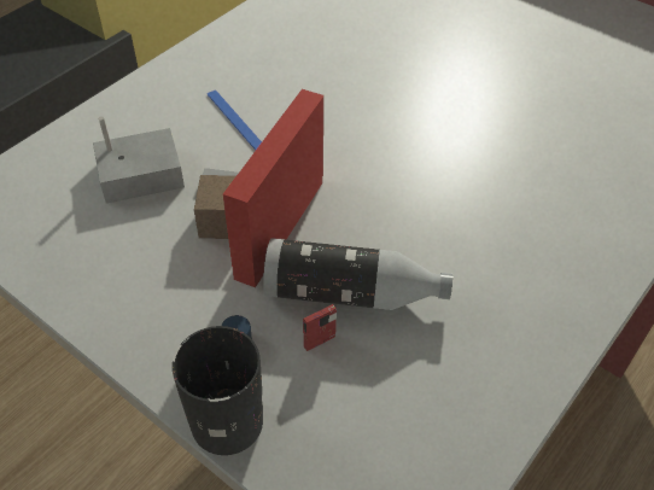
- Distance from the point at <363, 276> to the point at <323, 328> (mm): 72
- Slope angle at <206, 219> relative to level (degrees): 90
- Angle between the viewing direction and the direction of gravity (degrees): 41
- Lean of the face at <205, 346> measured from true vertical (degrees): 1
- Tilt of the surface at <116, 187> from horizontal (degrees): 90
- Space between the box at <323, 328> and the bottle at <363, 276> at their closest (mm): 24
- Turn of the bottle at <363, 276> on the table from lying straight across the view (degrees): 7
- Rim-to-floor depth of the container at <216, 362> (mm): 109
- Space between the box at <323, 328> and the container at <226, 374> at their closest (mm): 80
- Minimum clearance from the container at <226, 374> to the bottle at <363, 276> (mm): 112
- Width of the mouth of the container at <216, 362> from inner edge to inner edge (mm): 77
